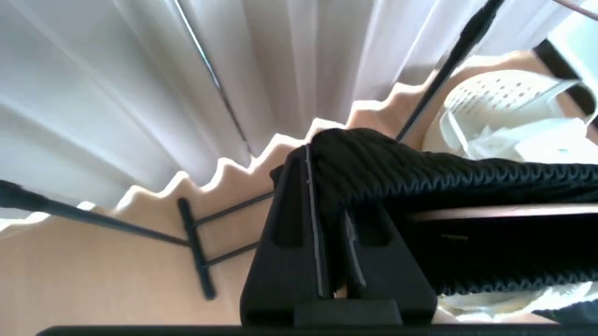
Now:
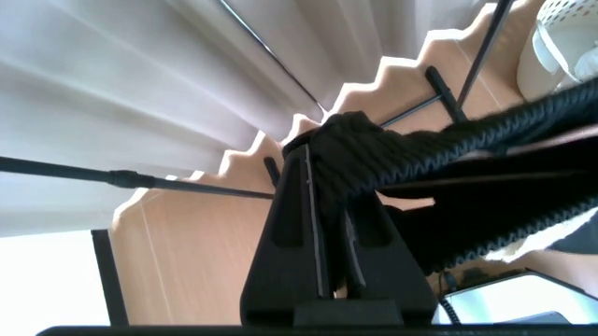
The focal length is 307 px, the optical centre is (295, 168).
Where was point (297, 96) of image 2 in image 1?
[230, 138]
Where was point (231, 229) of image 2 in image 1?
[123, 281]
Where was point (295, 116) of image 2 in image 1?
[221, 159]
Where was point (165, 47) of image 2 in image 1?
[96, 49]
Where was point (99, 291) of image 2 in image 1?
out of view
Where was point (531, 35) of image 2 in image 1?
[438, 118]
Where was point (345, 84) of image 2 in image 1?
[277, 135]
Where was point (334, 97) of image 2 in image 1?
[263, 145]
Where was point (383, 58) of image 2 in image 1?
[316, 119]
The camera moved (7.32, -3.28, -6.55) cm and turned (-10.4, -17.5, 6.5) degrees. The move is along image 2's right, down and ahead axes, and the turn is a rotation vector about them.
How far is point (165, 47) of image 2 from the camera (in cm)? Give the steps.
In image 1: (96, 49)
Lens distortion: small
Corrected for the turn = (96, 49) rotated by (10.4, 17.5, -6.5) degrees = (187, 20)
Shift in y = 20 − 47 = -27 px
Pixels from centre = 20 − 168 = -148 px
Depth = (focal length × move down − pixels from centre × move ahead) ÷ shift = (307 × (-3.28) − (-148) × (-6.55)) ÷ (-27) = (-1006.96 − 969.4) ÷ (-27) = -1976.36 ÷ (-27) = 73.2 cm
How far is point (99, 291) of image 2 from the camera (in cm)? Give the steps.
In image 1: out of view, so can't triangulate
Estimated depth ≈ 144.8 cm
